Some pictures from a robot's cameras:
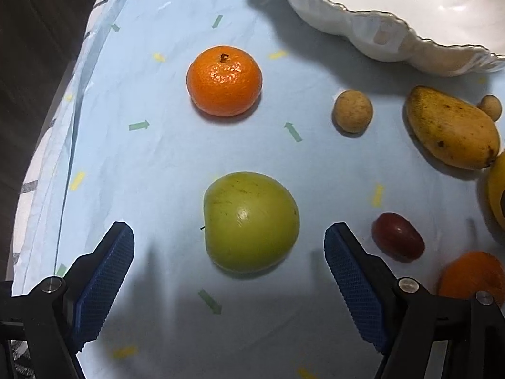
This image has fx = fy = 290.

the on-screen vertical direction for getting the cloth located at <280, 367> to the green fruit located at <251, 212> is up
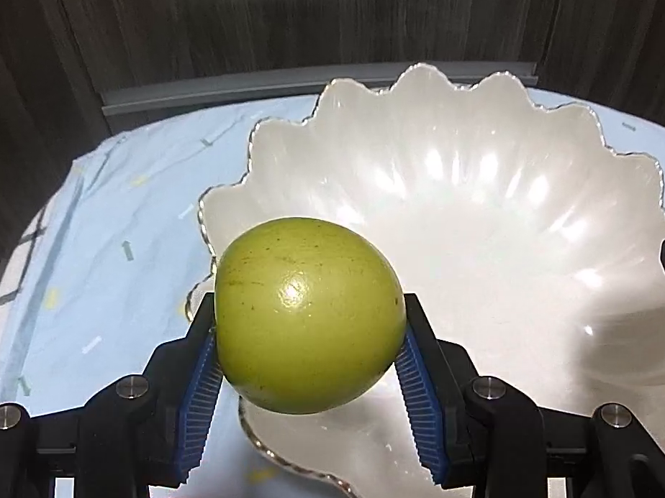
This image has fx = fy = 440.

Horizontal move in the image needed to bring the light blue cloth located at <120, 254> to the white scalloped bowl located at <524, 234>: right.
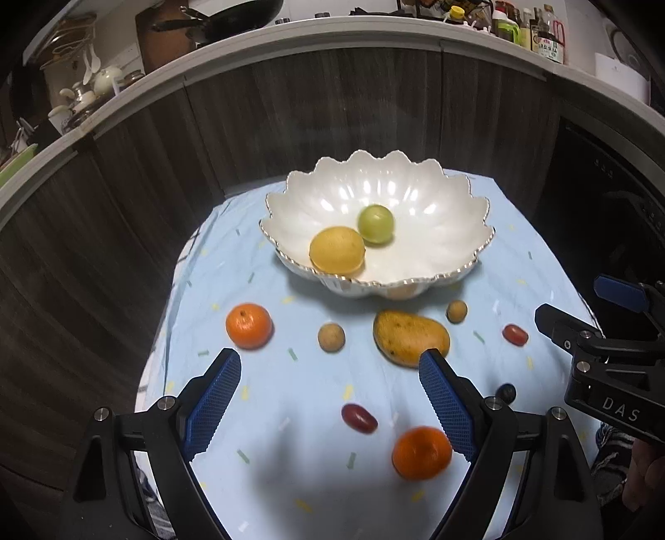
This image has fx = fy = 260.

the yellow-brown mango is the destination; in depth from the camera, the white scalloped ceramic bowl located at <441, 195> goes closer
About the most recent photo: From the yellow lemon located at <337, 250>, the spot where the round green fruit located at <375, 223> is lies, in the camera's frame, 48 millimetres to the right, 39 millimetres up and 44 millimetres forward.
